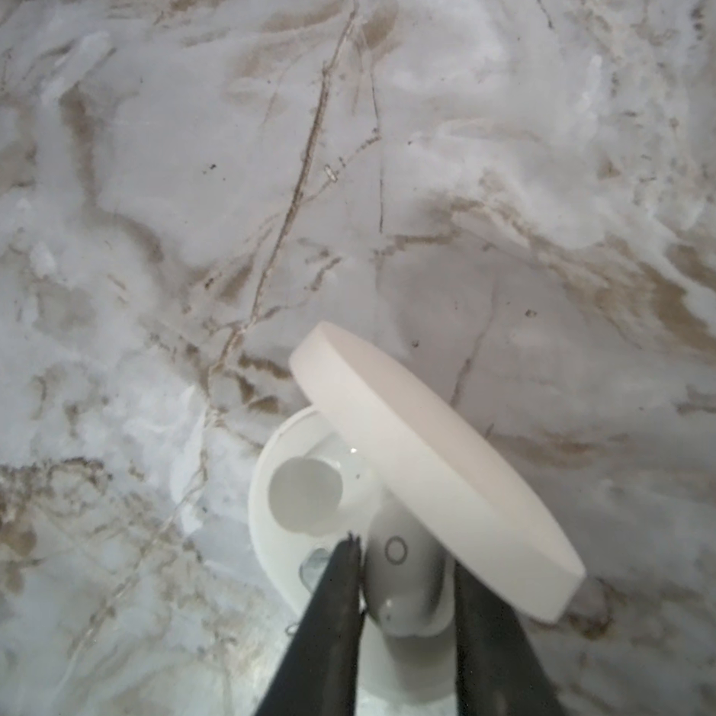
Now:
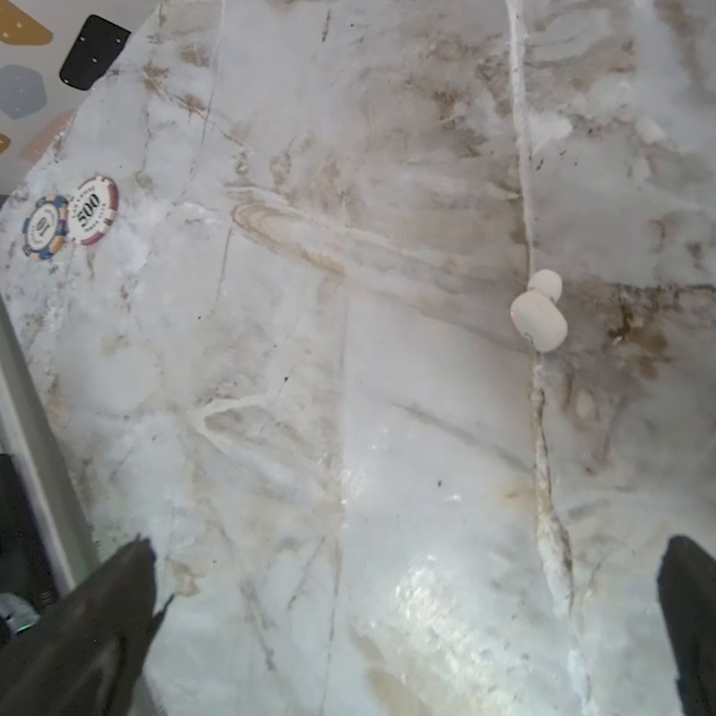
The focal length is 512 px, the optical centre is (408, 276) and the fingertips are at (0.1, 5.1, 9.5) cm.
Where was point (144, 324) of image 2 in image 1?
out of view
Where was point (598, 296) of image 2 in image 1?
out of view
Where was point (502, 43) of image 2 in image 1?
out of view
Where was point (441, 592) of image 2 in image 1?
out of view
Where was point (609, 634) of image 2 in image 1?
out of view
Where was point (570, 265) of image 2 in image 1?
out of view
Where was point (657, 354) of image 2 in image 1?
[25, 556]
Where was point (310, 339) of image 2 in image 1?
out of view
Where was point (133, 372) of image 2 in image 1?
out of view
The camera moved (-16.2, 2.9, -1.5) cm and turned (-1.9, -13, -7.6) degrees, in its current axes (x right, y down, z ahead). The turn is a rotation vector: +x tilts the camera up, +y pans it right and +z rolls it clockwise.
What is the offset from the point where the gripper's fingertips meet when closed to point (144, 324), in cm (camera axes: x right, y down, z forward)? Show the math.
Same point in image 1: out of view, so can't triangulate
Depth ≈ 27.1 cm
Right of the camera = (x − centre x) × depth ÷ focal length = (144 − 408) × 27.1 ÷ 512 = -14.0 cm
Down from the camera = (y − centre y) × depth ÷ focal length = (324 − 276) × 27.1 ÷ 512 = 2.5 cm
From the fingertips = (right, down, depth) − fingertips = (-14.0, 2.5, 27.1) − (0.1, 5.1, 9.5) = (-14.1, -2.6, 17.6) cm
Is that point where the fingertips would close? no
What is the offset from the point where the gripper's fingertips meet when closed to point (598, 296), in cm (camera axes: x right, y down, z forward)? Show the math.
Same point in image 1: out of view, so can't triangulate
Depth ≈ 18.6 cm
Right of the camera = (x − centre x) × depth ÷ focal length = (598 − 408) × 18.6 ÷ 512 = 6.9 cm
Down from the camera = (y − centre y) × depth ÷ focal length = (296 − 276) × 18.6 ÷ 512 = 0.7 cm
From the fingertips = (right, down, depth) − fingertips = (6.9, 0.7, 18.6) − (0.1, 5.1, 9.5) = (6.8, -4.4, 9.1) cm
Is that point where the fingertips would close? no
